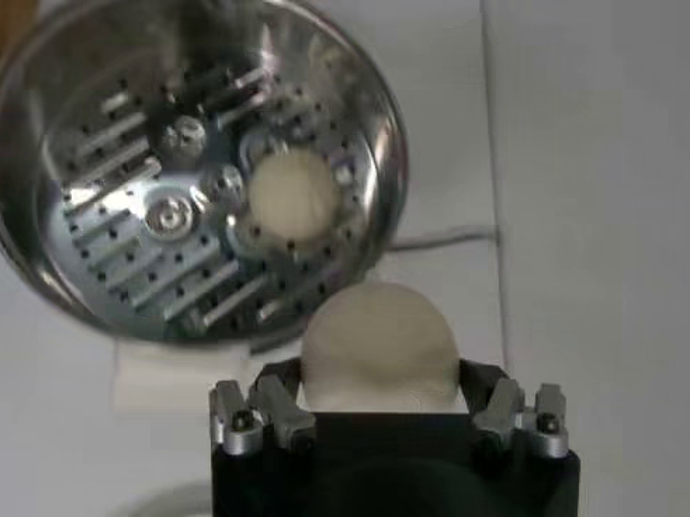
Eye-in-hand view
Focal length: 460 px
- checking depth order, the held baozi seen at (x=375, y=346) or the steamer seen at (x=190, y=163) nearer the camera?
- The held baozi.
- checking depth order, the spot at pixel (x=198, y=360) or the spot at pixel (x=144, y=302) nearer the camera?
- The spot at pixel (x=198, y=360).
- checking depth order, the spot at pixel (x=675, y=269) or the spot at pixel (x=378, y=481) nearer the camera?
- The spot at pixel (x=378, y=481).
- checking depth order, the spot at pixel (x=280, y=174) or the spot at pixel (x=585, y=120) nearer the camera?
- The spot at pixel (x=280, y=174).
